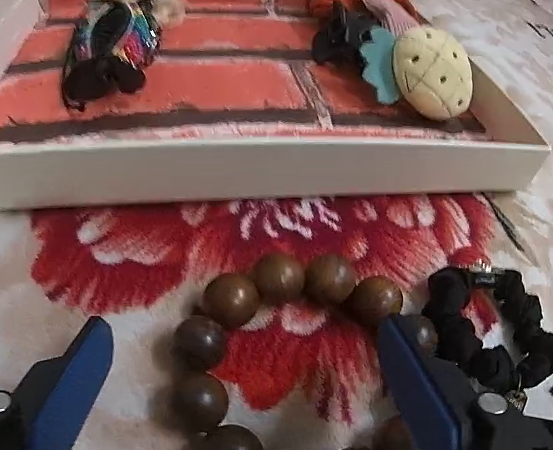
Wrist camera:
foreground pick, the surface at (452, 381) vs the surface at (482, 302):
the surface at (452, 381)
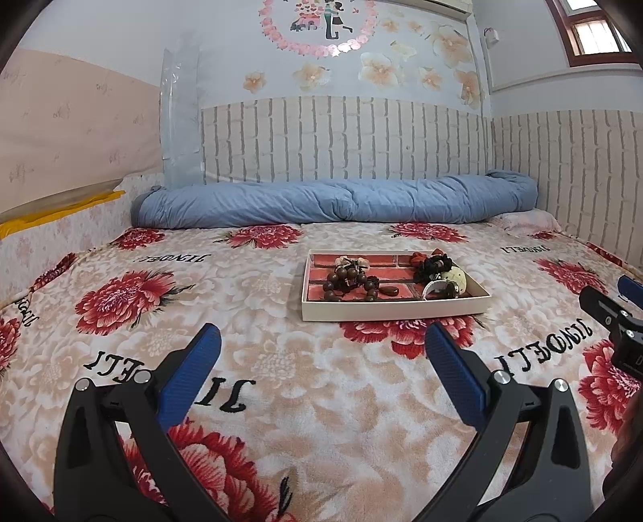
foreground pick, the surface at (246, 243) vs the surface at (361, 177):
the surface at (246, 243)
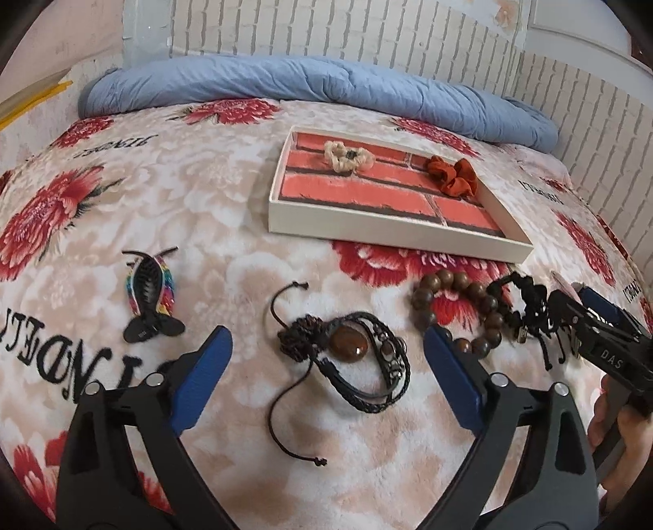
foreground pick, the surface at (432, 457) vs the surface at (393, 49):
the surface at (432, 457)
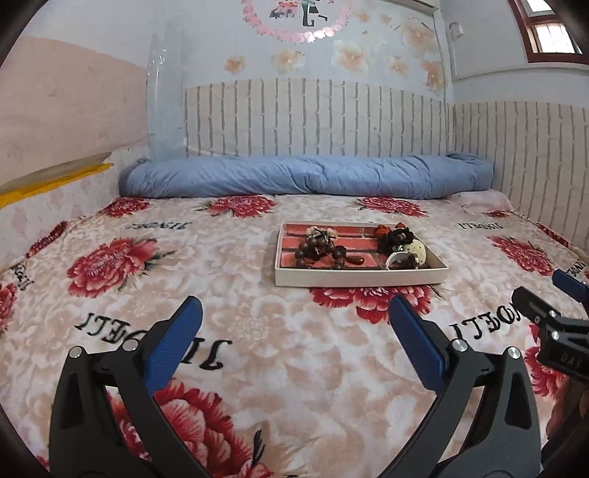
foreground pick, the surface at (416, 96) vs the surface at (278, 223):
the surface at (278, 223)
